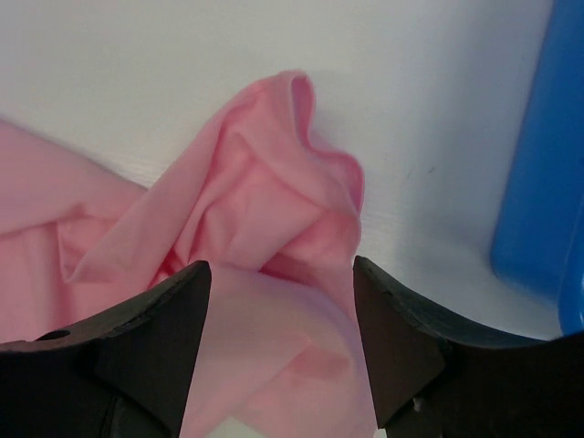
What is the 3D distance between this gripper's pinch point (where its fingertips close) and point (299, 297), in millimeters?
104

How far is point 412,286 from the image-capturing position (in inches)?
10.83

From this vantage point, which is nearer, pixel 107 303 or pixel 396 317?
pixel 396 317

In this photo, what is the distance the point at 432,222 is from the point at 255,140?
147 millimetres

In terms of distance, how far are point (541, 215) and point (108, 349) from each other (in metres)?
0.26

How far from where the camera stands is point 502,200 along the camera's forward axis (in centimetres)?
27.6

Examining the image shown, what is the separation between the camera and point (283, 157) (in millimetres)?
241

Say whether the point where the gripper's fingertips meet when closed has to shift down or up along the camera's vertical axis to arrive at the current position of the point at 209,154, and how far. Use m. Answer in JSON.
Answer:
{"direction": "up", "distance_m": 0.065}

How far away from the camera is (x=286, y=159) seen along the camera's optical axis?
0.24 meters

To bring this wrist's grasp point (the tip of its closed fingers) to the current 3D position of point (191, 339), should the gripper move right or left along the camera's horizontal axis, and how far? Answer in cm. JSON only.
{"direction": "left", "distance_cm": 2.9}

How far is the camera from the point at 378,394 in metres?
0.11

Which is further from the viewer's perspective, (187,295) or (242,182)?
(242,182)

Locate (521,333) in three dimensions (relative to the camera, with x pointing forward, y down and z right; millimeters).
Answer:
(277, 87, 177)

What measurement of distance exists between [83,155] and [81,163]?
0.01 metres

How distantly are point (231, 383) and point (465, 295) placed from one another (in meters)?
0.19

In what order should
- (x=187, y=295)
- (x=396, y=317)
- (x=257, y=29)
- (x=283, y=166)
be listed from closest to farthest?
(x=396, y=317), (x=187, y=295), (x=283, y=166), (x=257, y=29)

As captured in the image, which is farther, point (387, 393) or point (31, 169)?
point (31, 169)

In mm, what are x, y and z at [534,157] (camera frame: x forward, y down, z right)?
(251, -45, 169)

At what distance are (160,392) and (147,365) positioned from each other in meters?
0.01

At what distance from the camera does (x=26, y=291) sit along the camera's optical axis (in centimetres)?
25.0

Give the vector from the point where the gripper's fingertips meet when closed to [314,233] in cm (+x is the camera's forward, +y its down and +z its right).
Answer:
(9.9, -1.1, 1.9)

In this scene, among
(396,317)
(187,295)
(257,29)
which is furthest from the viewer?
(257,29)

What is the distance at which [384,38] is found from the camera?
273 millimetres

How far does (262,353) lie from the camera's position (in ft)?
0.82

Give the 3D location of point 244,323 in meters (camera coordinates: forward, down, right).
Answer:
(0.247, 0.070, -0.034)

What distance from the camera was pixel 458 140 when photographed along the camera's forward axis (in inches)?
10.83

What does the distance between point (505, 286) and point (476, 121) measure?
12.9 cm
